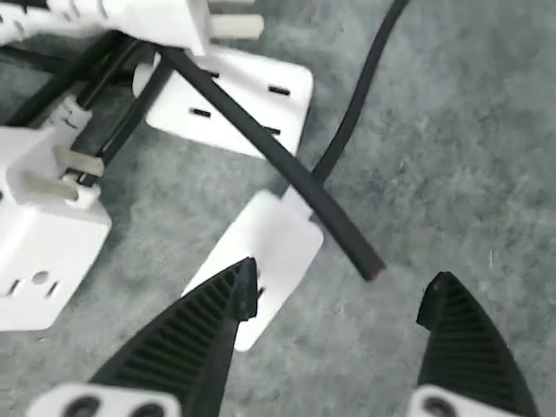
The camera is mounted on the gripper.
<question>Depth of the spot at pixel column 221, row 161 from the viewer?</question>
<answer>Its depth is about 5.6 in.</answer>
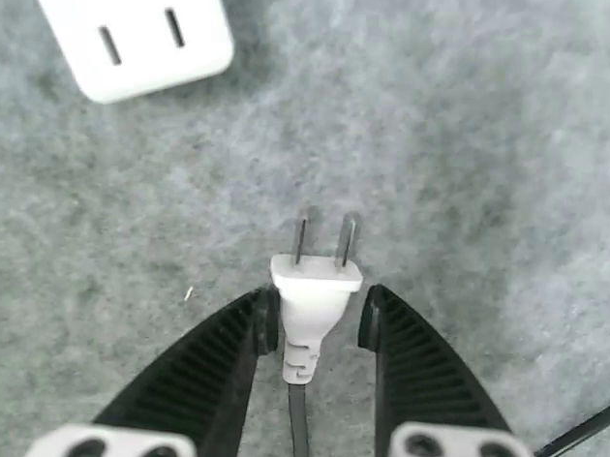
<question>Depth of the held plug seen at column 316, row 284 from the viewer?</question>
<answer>Its depth is about 4.6 in.</answer>
